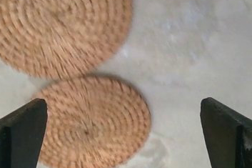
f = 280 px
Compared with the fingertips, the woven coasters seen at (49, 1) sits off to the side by 4.5 cm to the left.
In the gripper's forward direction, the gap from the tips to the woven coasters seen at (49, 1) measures 6.1 cm.
